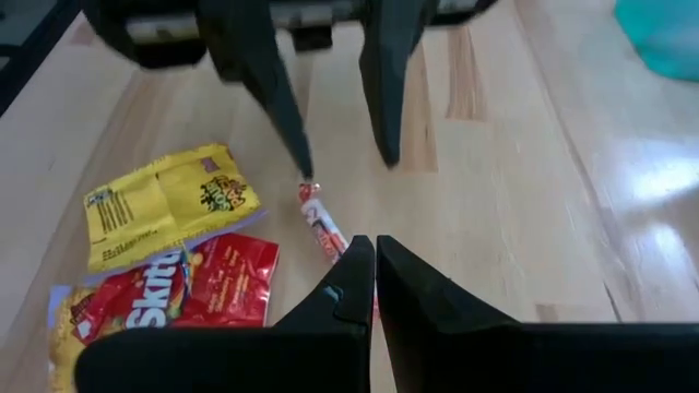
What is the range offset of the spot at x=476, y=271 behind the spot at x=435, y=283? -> 11.9 cm
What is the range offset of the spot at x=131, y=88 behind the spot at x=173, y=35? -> 7.9 cm
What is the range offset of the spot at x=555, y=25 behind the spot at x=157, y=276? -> 17.7 cm
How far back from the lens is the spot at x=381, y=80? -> 15.5 cm
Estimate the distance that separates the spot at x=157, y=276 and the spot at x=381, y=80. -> 12.7 cm
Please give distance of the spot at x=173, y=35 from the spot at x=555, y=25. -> 33.1 cm
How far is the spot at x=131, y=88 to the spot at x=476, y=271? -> 24.8 cm
